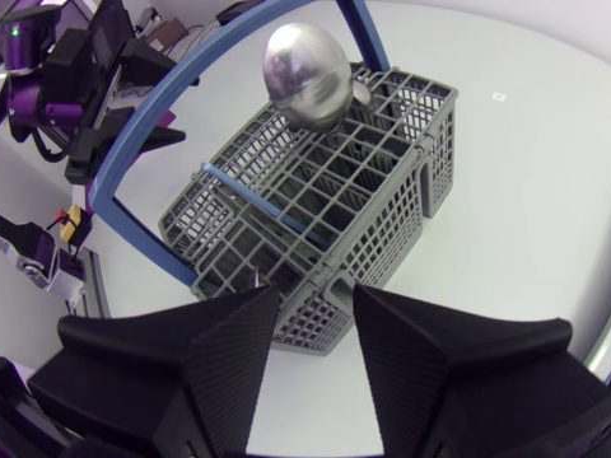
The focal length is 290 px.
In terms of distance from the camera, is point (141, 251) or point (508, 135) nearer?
point (141, 251)

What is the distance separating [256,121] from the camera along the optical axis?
0.235m

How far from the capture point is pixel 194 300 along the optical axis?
326mm

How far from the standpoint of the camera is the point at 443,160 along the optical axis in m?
0.208

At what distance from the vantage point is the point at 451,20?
40.8 cm

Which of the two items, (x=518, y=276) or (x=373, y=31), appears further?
(x=518, y=276)

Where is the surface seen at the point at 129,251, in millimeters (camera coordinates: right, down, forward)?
(-304, 42, 433)

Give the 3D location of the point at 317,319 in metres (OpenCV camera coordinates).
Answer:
(0.008, 0.060, 0.185)

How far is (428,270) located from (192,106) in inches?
24.10

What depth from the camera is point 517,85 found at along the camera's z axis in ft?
0.931

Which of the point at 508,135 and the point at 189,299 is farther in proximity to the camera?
the point at 189,299

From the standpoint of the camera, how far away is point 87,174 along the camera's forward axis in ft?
0.605

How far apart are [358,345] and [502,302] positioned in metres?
0.130

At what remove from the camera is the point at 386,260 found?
218mm

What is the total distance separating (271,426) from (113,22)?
1098 mm

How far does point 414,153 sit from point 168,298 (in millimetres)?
337

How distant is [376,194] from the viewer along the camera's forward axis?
15.6cm

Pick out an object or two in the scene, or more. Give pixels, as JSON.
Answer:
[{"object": "shiny spoon", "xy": [307, 74]}]
